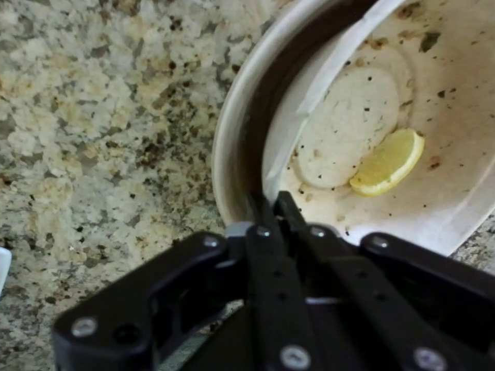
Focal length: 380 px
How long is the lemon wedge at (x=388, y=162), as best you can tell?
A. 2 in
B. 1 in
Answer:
A
